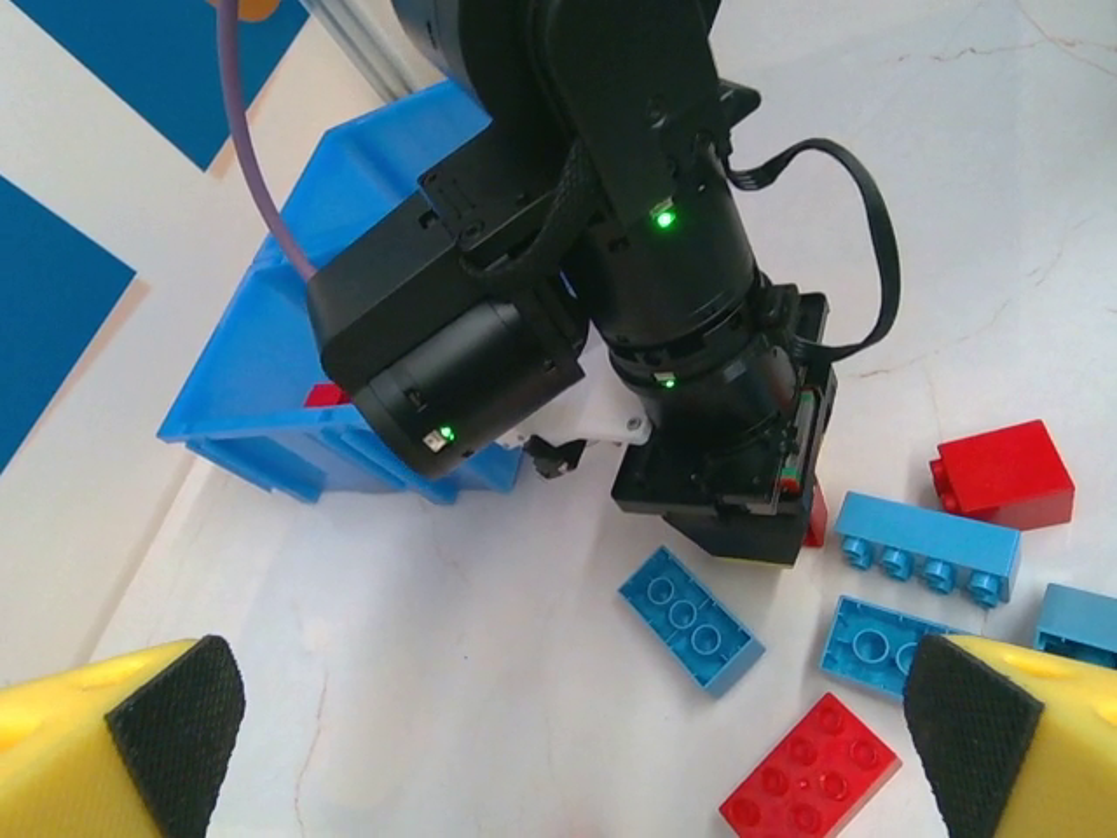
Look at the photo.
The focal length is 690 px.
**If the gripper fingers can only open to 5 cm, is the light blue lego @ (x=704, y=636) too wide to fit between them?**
No.

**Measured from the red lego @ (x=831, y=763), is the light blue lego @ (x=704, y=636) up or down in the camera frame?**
Up.

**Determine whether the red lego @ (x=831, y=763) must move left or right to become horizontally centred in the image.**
Left.

